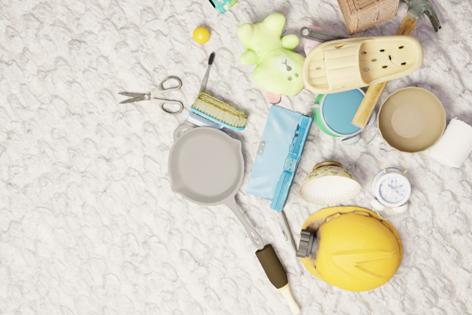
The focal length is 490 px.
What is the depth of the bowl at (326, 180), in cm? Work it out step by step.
Edges: (300, 186), (361, 186)
True span parallel to the image plane ≈ 14.2 cm
Apparent span = 361 - 300 = 61 px
Depth = focal length * true span / apparent span = 490 * 14.2 / 61 = 114.1 cm
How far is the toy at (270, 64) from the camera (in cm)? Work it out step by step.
Edges: (242, 24), (277, 103)
True span parallel to the image plane ≈ 19.9 cm
Apparent span = sqrt((277 - 242)^2 + (103 - 24)^2) = 86 px
Depth = focal length * true span / apparent span = 490 * 19.9 / 86 = 113.4 cm
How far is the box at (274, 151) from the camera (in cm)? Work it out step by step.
Edges: (301, 113), (272, 208)
True span parallel to the image plane ≈ 23.3 cm
Apparent span = sqrt((301 - 272)^2 + (208 - 113)^2) = 99 px
Depth = focal length * true span / apparent span = 490 * 23.3 / 99 = 115.3 cm
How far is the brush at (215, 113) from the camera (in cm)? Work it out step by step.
Edges: (195, 100), (245, 125)
True span parallel to the image plane ≈ 13.4 cm
Apparent span = sqrt((245 - 195)^2 + (125 - 100)^2) = 56 px
Depth = focal length * true span / apparent span = 490 * 13.4 / 56 = 117.2 cm
